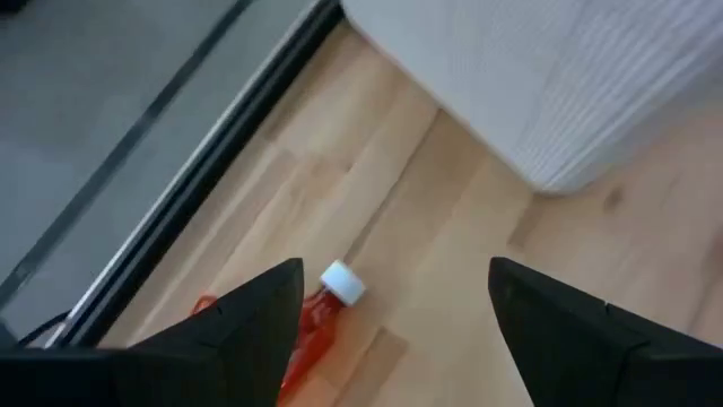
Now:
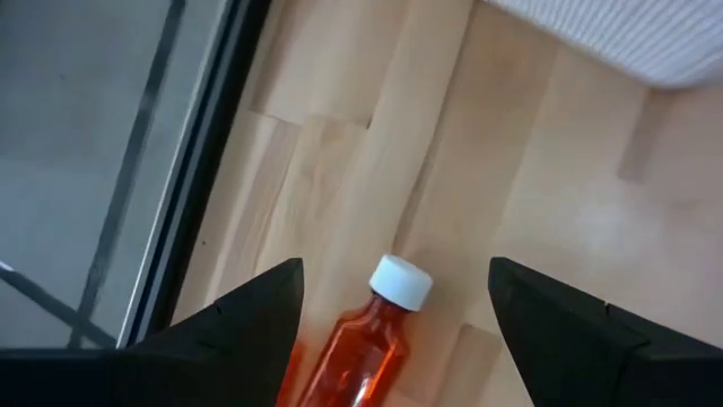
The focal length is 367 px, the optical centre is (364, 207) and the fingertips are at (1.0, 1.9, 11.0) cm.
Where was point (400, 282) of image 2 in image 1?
[344, 281]
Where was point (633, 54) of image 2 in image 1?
[526, 166]
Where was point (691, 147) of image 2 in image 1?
[554, 236]
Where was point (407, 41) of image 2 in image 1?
[390, 121]
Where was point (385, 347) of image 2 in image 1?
[321, 330]
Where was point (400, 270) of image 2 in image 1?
[345, 272]
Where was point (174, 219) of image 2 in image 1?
[172, 209]
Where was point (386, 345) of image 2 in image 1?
[322, 328]
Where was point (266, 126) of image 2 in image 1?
[272, 151]
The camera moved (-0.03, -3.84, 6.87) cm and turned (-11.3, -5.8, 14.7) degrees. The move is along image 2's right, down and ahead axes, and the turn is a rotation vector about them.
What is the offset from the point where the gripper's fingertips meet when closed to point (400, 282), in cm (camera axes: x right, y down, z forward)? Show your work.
In image 1: (344, 281)
Lens distortion: small
Without the rotation = (344, 281) rotated by (11.3, 5.8, -14.7) degrees = (391, 206)
Shift in y = 206 - 282 = -76 px
Pixels from centre = 206 - 207 = -1 px
Depth = (focal length * move down - pixels from centre * move ahead) / shift = (367 * (-3.84) - (-1) * 6.87) / (-76) = (-1409.28 - (-6.87)) / (-76) = -1402.41 / (-76) = 18.5 cm
Right of the camera = (x - centre x) * depth / focal length = (400 - 364) * 18.5 / 367 = 1.8 cm
Down from the camera = (y - centre y) * depth / focal length = (282 - 207) * 18.5 / 367 = 3.8 cm
From the fingertips = (right, down, depth) - fingertips = (1.8, 3.8, 18.5) - (1.0, 1.9, 11.0) = (0.8, 1.9, 7.5) cm
Between the fingers? no
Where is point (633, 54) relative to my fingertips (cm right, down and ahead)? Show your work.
In image 1: (526, 166)
Lens distortion: small
Without the rotation = (526, 166) rotated by (11.3, 5.8, -14.7) degrees = (555, 36)
Shift in x = 555 - 633 = -78 px
Pixels from centre = 555 - 364 = 191 px
Depth = (focal length * move right - pixels from centre * move ahead) / shift = (367 * (-0.03) - 191 * 6.87) / (-78) = (-11.01 - 1312.17) / (-78) = -1323.18 / (-78) = 17.0 cm
Right of the camera = (x - centre x) * depth / focal length = (633 - 364) * 17.0 / 367 = 12.5 cm
Down from the camera = (y - centre y) * depth / focal length = (54 - 207) * 17.0 / 367 = -7.1 cm
From the fingertips = (right, down, depth) - fingertips = (12.5, -7.1, 17.0) - (1.0, 1.9, 11.0) = (11.5, -9.0, 6.0) cm
Between the fingers? no
